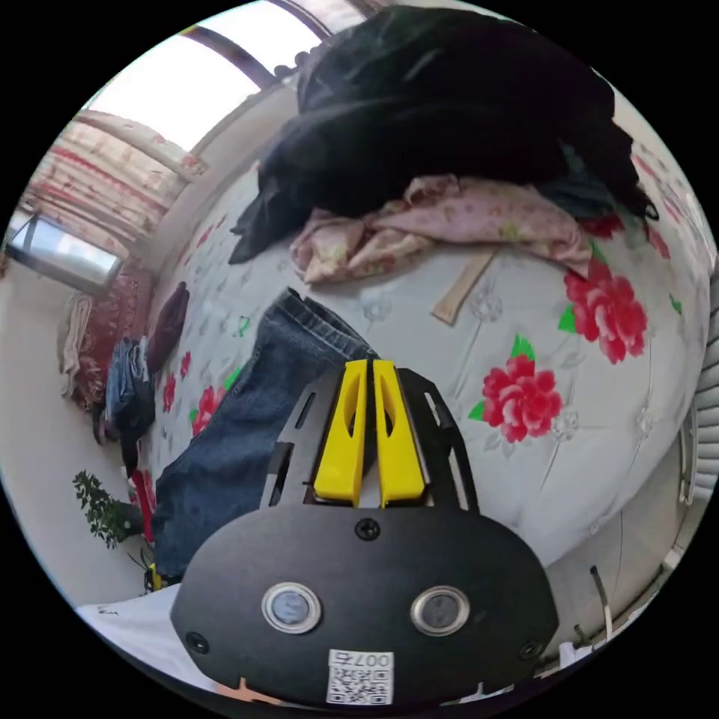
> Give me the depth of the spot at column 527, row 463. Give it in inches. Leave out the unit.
5.7
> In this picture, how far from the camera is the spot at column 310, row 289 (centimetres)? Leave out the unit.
29.4
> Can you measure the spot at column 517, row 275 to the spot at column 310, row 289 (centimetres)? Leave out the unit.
26.9
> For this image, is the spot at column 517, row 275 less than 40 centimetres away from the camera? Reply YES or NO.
YES
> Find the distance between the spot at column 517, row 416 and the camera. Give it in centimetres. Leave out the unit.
15.8
